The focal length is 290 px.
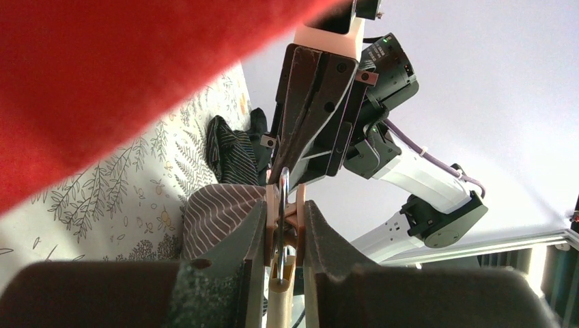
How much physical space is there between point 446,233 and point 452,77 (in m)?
0.505

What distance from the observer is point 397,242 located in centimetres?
53.8

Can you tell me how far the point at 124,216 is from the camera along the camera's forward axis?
20.9 centimetres

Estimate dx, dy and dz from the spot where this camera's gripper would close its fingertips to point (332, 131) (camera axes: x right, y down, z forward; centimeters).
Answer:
(3.8, -4.9, 10.1)

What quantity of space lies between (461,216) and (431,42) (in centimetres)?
51.7

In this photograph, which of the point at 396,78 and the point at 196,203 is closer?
the point at 196,203

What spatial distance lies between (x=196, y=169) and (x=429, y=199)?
347mm

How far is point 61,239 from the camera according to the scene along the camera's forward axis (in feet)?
0.511

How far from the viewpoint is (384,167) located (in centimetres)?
38.4

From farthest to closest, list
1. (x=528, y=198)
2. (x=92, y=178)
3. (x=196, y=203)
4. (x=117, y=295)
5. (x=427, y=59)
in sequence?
(x=528, y=198) > (x=427, y=59) > (x=196, y=203) > (x=92, y=178) > (x=117, y=295)

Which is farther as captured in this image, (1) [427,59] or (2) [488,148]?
(2) [488,148]

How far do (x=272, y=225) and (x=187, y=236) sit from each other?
0.186m

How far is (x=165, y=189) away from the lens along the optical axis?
272 millimetres

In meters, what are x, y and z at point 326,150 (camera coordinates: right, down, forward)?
(0.031, -0.013, 0.252)

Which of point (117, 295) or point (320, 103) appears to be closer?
point (117, 295)

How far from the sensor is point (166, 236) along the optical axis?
0.855 ft

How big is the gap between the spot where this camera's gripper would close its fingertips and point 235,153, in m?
0.300

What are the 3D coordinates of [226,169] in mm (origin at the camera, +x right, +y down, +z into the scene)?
(-94, 5, 427)

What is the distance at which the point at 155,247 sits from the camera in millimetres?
239

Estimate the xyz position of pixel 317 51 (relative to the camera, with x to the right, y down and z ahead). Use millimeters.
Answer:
(21, -91, 232)

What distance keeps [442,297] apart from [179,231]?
0.284 meters

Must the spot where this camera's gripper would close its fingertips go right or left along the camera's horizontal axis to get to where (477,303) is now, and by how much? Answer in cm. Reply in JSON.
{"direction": "right", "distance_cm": 2.2}

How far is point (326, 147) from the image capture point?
0.833ft

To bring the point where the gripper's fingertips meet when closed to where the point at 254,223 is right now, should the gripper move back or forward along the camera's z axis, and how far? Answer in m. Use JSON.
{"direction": "back", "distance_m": 0.043}

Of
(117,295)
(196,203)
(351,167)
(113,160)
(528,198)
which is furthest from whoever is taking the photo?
(528,198)

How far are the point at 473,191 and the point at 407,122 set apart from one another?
423mm

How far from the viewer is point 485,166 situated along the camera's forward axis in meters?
0.895
